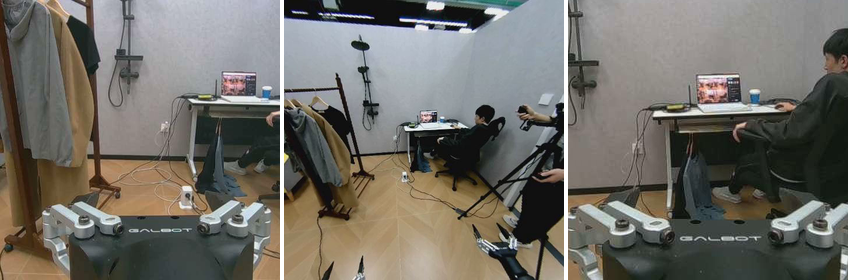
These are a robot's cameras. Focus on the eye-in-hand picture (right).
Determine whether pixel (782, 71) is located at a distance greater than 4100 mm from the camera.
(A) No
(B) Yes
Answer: (A) No
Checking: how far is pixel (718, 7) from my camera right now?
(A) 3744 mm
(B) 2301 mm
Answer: (B) 2301 mm
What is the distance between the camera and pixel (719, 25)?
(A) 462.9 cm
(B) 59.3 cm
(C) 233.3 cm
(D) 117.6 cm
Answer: (C) 233.3 cm
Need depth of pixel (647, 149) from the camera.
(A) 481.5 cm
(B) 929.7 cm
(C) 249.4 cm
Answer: (C) 249.4 cm
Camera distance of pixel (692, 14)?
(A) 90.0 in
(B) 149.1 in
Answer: (A) 90.0 in
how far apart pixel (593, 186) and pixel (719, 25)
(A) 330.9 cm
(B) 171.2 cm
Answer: (B) 171.2 cm
